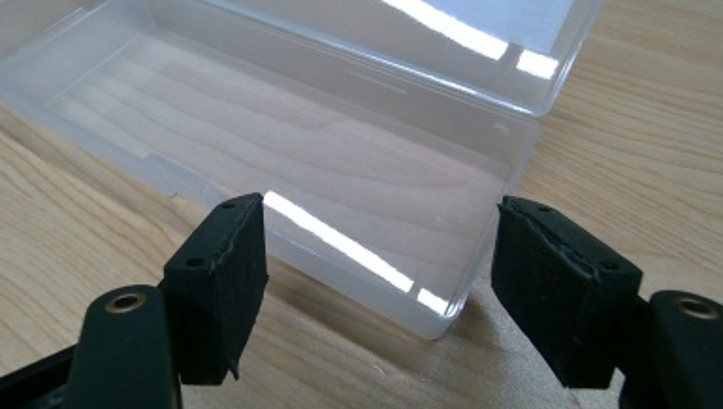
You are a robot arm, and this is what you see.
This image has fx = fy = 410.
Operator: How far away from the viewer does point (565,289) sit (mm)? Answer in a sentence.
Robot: Point (565,289) sits about 71mm away.
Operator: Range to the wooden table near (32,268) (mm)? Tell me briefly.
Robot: 118mm.
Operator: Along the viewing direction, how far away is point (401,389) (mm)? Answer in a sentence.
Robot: It's 102mm away.
